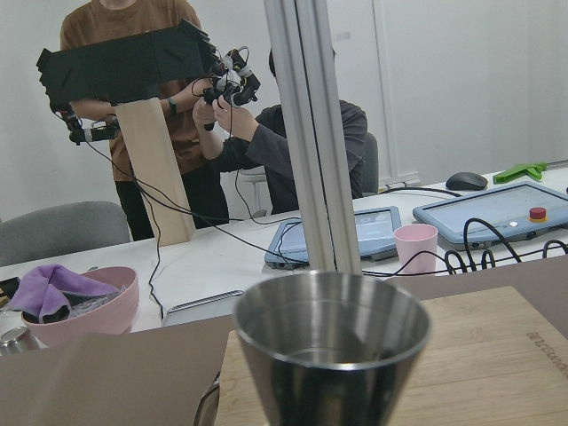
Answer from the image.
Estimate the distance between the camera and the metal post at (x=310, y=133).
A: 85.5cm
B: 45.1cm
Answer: B
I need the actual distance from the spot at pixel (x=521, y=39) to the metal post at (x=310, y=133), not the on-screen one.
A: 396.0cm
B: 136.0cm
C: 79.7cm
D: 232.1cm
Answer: D
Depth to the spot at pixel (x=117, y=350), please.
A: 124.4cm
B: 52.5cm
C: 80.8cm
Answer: B
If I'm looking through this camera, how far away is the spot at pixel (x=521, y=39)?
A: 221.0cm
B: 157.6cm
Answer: A
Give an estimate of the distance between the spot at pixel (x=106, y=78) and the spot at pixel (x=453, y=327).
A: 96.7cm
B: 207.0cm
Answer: A
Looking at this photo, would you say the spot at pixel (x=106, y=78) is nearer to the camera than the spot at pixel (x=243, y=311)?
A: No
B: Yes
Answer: A
